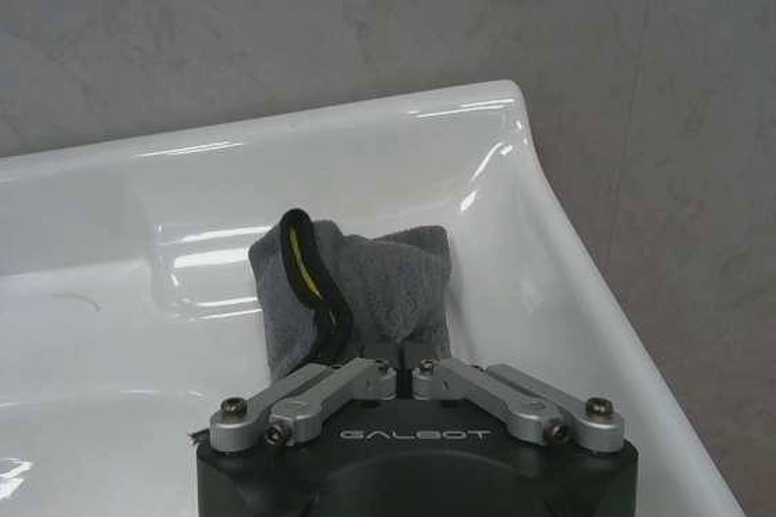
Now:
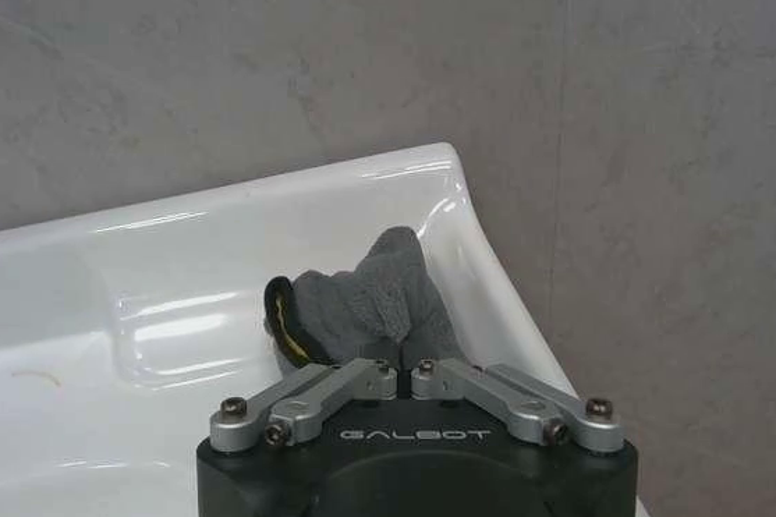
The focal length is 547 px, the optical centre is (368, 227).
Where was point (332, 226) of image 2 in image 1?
[381, 163]
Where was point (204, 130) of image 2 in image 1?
[252, 54]
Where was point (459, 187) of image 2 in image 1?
[519, 126]
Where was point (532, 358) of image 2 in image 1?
[596, 310]
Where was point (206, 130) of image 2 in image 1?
[255, 54]
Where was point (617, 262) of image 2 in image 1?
[684, 226]
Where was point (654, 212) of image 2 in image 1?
[731, 172]
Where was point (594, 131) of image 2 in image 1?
[674, 77]
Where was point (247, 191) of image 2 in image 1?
[294, 122]
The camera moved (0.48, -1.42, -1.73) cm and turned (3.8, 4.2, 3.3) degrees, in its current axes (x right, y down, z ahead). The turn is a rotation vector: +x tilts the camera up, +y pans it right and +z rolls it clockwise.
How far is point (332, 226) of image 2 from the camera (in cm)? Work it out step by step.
In image 1: (381, 163)
Lens distortion: small
With the camera's turn undone = (381, 163) rotated by (-3.8, -4.2, -3.3) degrees = (338, 200)
Parallax in y = 200 - 226 = -26 px
Pixels from centre = 200 - 227 = -27 px
Depth = (focal length * move down - pixels from centre * move ahead) / parallax = (547 * (-1.42) - (-27) * (-1.73)) / (-26) = (-776.74 - 46.71) / (-26) = -823.45 / (-26) = 31.7 cm
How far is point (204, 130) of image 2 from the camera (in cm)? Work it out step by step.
In image 1: (252, 54)
Lens distortion: small
With the camera's turn undone = (252, 54) rotated by (-3.8, -4.2, -3.3) degrees = (203, 98)
Parallax in y = 98 - 130 = -32 px
Pixels from centre = 98 - 227 = -129 px
Depth = (focal length * move down - pixels from centre * move ahead) / parallax = (547 * (-1.42) - (-129) * (-1.73)) / (-32) = (-776.74 - 223.17) / (-32) = -999.91 / (-32) = 31.2 cm
